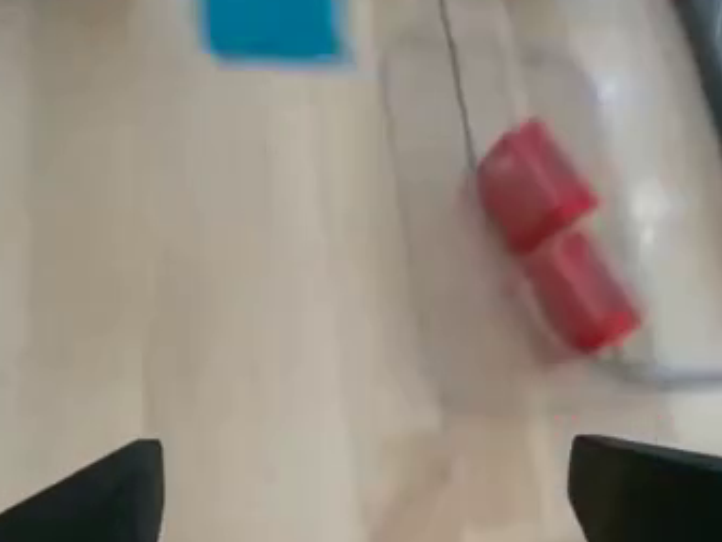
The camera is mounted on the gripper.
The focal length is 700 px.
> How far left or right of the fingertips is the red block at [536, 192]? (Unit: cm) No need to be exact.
right by 10 centimeters
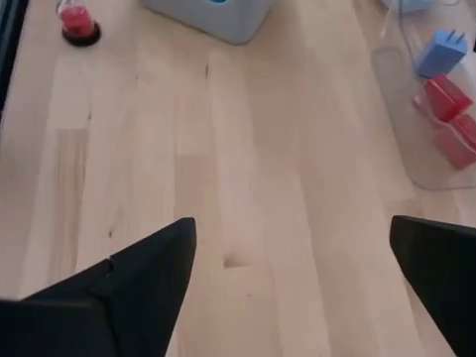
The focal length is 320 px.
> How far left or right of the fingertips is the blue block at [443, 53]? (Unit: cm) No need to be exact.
right by 22 centimeters
